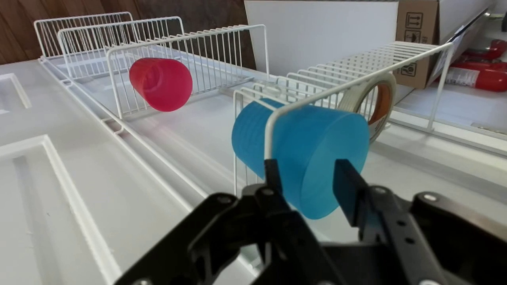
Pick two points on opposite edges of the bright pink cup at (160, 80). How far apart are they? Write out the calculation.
Real span ≈ 7.8 cm
Edge pixels: (159, 110), (161, 58)
Span in pixels = √((161 - 159)² + (110 - 58)²) = 52 px
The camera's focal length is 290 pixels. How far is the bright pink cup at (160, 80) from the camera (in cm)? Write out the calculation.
Distance from the camera = focal length · real span / span in pixels = 290 · 7.8 / 52 = 43.5 cm
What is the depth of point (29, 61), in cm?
96.7
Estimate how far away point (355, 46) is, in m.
1.08
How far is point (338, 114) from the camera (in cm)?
19.9
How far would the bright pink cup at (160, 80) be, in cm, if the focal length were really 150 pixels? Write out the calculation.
Distance from the camera = focal length · real span / span in pixels = 150 · 7.8 / 52 = 22.5 cm
